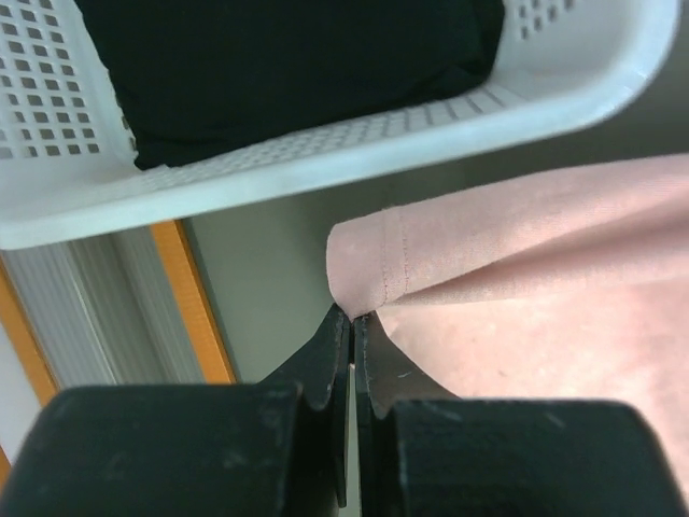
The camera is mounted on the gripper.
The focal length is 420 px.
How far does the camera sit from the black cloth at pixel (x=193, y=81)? 10.4in
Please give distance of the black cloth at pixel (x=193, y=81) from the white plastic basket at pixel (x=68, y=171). 4.0in
